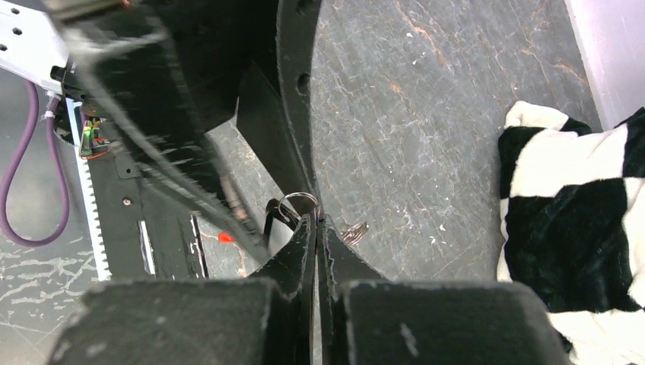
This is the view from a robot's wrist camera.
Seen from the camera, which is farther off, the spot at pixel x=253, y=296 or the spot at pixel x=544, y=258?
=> the spot at pixel x=544, y=258
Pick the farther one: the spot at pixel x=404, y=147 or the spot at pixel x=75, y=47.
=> the spot at pixel x=404, y=147
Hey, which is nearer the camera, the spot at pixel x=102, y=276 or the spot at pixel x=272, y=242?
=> the spot at pixel x=272, y=242
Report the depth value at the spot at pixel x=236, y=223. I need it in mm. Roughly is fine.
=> roughly 140 millimeters
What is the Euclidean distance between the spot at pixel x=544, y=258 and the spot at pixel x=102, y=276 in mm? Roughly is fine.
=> roughly 562 millimeters
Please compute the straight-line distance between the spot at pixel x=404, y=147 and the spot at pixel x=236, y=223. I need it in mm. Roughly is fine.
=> roughly 411 millimeters
